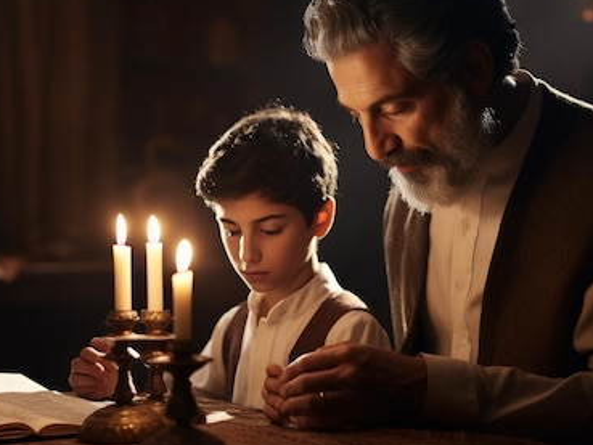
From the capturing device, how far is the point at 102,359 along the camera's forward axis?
2831 mm

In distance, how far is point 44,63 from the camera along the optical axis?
6823mm

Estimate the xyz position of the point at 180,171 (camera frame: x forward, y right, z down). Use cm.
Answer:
(722, -61, -27)

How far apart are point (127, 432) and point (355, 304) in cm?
92

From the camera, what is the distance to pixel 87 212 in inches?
270

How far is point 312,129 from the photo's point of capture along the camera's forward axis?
337 centimetres

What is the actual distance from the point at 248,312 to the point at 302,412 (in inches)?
36.3

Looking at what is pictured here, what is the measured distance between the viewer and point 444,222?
3.17 metres

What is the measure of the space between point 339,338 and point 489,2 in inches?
32.0

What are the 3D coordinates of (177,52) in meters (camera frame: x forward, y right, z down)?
(7.28, -0.64, -0.91)

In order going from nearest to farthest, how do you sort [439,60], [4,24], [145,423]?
1. [145,423]
2. [439,60]
3. [4,24]

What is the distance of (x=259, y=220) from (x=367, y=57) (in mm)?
484

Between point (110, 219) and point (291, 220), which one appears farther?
point (110, 219)

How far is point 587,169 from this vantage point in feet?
9.51

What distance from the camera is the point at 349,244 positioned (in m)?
6.62

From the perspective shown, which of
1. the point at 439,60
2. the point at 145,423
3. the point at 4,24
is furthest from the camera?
the point at 4,24

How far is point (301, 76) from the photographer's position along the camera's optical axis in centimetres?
731

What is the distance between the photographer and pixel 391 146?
285 cm

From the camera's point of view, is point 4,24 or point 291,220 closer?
point 291,220

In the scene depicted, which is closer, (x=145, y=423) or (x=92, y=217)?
(x=145, y=423)

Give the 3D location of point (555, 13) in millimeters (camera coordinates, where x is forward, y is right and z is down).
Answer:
(6990, 1340, -1082)

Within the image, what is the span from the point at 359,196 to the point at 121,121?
136 centimetres

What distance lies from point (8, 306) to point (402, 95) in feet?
13.5
